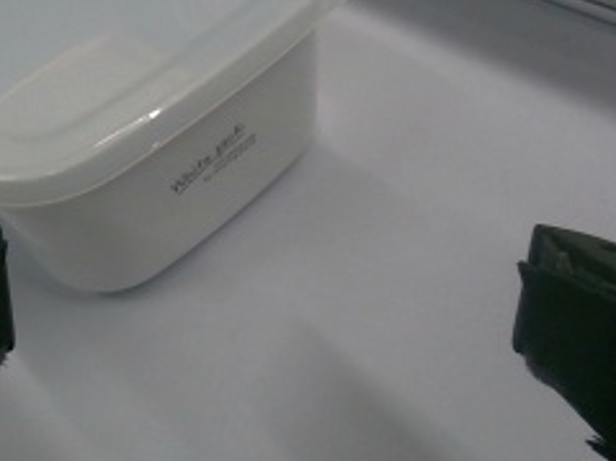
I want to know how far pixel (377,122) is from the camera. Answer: About 0.203 meters.
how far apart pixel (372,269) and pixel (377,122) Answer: About 0.059 meters.
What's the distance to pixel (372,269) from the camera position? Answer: About 0.171 meters.
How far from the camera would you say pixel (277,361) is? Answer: About 0.156 meters.
